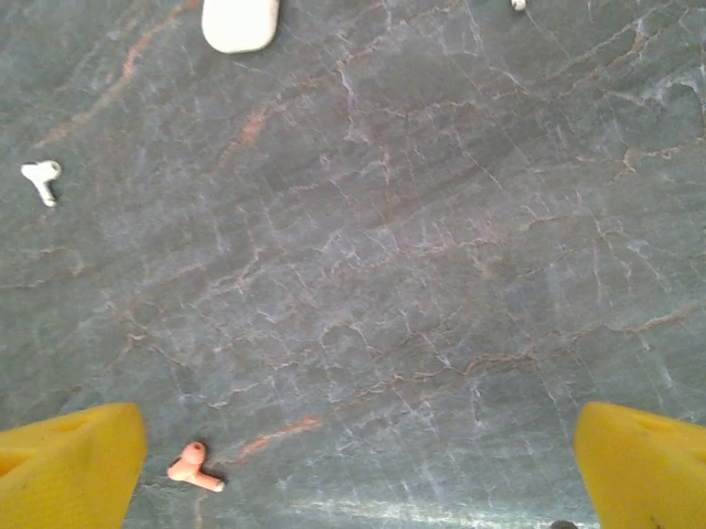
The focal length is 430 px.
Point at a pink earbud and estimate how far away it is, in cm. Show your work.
Pixel: (195, 468)
Edges: (194, 484), (204, 447)
Apparent size = sqrt((204 - 194)**2 + (484 - 447)**2) = 38 px
Real size ~ 2.1 cm
Depth = focal length * real size / apparent size = 430 * 2.1 / 38 = 23.8 cm
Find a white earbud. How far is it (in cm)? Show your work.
Pixel: (43, 180)
Edges: (35, 187), (61, 168)
Apparent size = sqrt((61 - 35)**2 + (187 - 168)**2) = 32 px
Real size ~ 2.3 cm
Depth = focal length * real size / apparent size = 430 * 2.3 / 32 = 30.9 cm
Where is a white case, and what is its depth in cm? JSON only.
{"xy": [239, 22], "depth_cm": 23.7}
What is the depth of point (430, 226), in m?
0.211
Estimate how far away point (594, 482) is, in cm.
8.7
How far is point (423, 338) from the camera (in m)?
0.209
